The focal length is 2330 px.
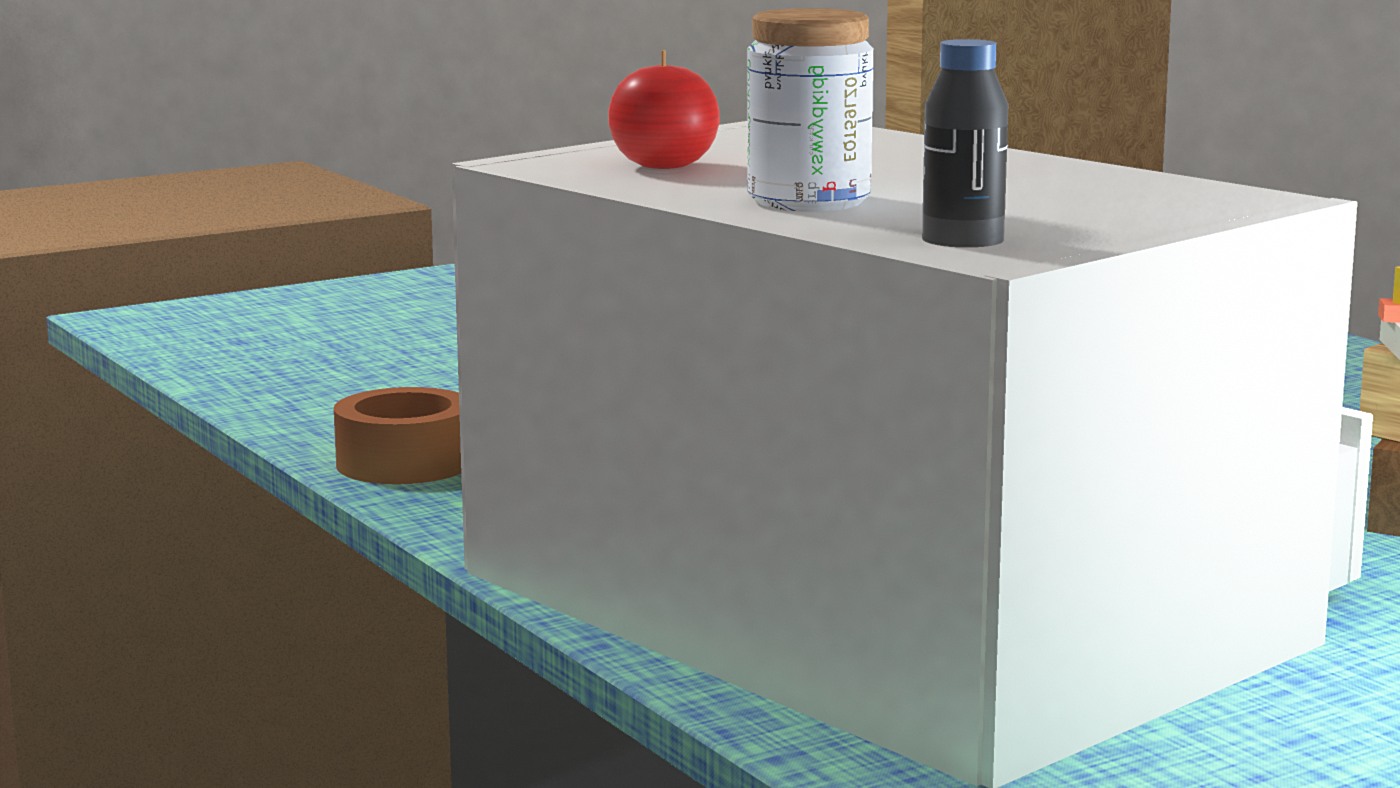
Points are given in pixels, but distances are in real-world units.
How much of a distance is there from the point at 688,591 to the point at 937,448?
0.792 feet

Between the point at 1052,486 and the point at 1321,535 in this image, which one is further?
the point at 1321,535

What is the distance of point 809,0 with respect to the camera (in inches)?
200.15

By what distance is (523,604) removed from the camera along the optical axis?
5.035ft

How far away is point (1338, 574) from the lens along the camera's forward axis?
59.40 inches

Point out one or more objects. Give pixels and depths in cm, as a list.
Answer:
- bottle (965, 149): 125.1 cm

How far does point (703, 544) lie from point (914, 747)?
7.47 inches

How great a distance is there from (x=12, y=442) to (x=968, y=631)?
1.79 metres

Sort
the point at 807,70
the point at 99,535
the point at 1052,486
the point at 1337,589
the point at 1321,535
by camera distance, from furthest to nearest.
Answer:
the point at 99,535 → the point at 1337,589 → the point at 1321,535 → the point at 807,70 → the point at 1052,486

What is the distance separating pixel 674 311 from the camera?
4.526 feet

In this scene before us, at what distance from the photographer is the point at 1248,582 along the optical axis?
54.67 inches

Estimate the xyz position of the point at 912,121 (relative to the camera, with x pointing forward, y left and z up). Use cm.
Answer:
(268.5, -24.5, 31.4)

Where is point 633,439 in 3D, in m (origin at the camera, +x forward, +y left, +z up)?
(1.431, 0.041, -0.028)

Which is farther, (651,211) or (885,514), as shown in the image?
(651,211)

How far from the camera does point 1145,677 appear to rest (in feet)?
4.38

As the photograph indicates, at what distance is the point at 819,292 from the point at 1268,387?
28.3cm

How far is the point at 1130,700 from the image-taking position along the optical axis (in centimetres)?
133.0

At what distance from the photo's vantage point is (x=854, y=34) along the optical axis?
52.97 inches
